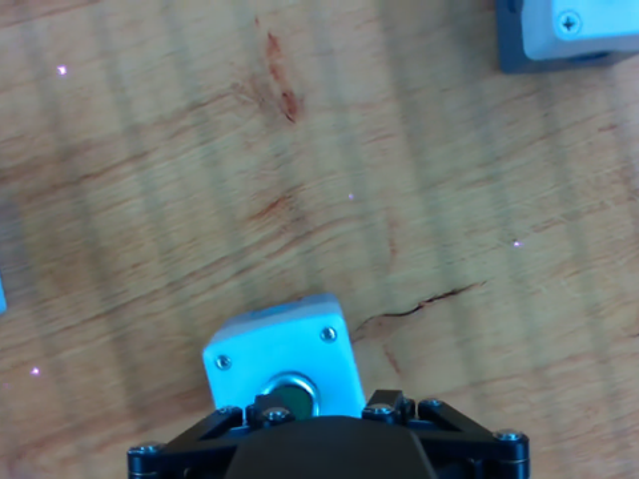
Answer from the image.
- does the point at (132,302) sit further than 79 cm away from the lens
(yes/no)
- no
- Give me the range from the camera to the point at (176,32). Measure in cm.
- about 35.1 cm
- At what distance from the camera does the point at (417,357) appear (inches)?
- about 14.5 in
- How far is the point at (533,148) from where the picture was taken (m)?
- about 0.361 m
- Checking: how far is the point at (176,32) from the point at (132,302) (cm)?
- about 16.0 cm
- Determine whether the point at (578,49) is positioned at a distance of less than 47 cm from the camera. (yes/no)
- yes
